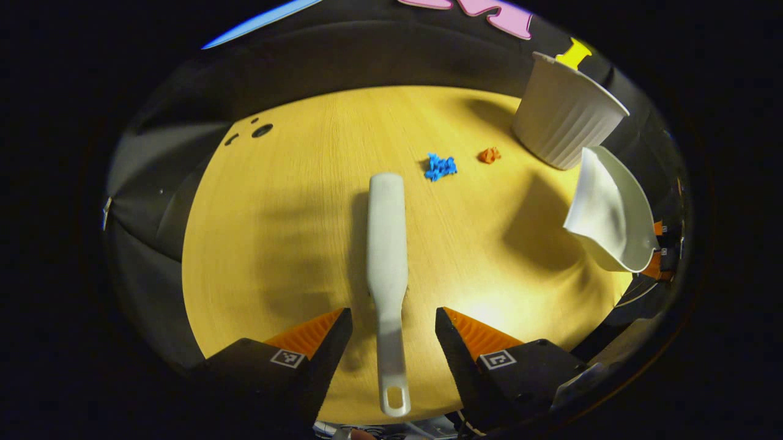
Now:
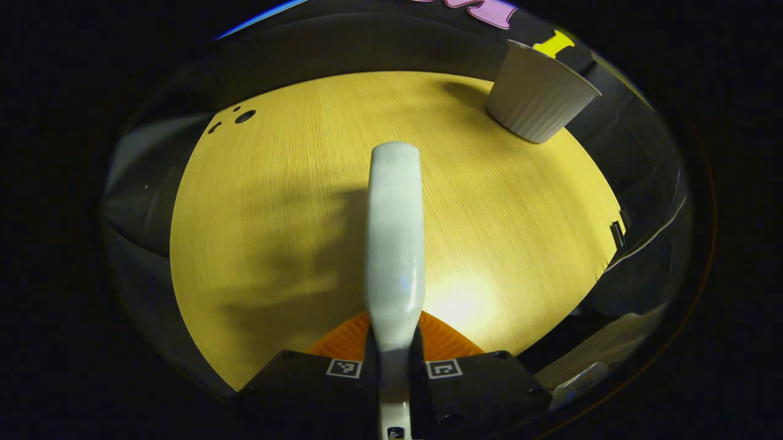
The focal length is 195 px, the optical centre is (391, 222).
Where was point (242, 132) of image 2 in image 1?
[259, 145]
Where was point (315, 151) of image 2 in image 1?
[332, 170]
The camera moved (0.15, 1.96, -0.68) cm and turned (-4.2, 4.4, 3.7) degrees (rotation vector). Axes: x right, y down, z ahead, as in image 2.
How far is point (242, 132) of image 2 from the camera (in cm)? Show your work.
Same point in image 1: (259, 145)
Lens distortion: too large to triangulate
Depth ~ 24.7 cm
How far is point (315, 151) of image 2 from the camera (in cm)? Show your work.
Same point in image 1: (332, 170)
Lens distortion: too large to triangulate
Depth ~ 23.8 cm
